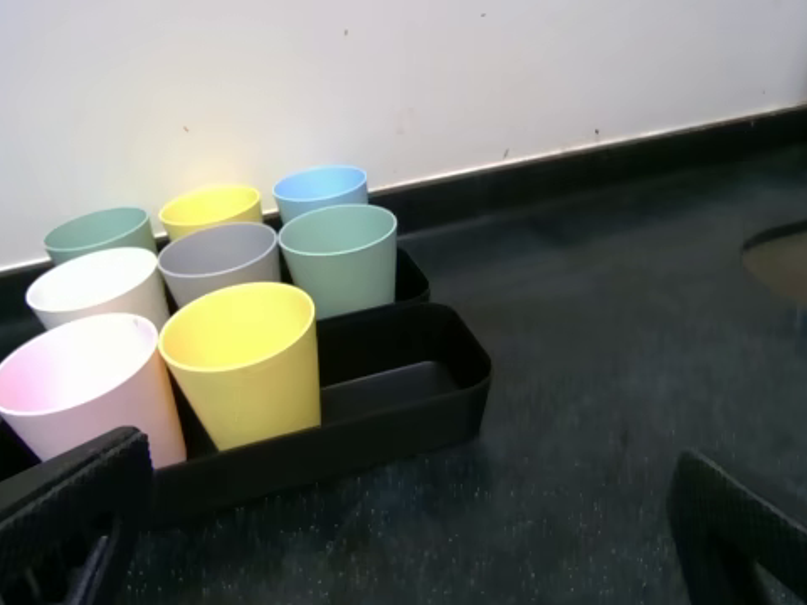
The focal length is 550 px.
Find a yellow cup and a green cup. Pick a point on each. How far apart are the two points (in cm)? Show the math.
Yellow cup: at (237, 347), depth ~ 29.5 cm
Green cup: at (88, 229), depth ~ 42.1 cm
Offset in the image plane ~ 17.0 cm
Depth offset = 42.1 - 29.5 = 12.6 cm
Total distance = sqrt(offset in the image plane**2 + depth offset**2) = sqrt(17.0**2 + 12.6**2) = 21.2 cm
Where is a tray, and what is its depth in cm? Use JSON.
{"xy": [402, 355], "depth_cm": 34.8}
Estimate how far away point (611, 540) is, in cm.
24.0
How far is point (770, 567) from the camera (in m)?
0.06
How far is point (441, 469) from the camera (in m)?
0.28
